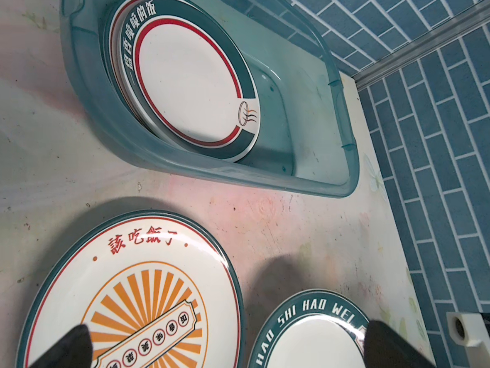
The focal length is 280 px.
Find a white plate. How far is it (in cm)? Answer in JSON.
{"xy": [144, 280], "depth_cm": 23.7}
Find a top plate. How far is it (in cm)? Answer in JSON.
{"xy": [177, 64], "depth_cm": 31.2}
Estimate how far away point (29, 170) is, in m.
0.209
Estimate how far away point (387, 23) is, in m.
0.601
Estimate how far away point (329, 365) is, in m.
0.325
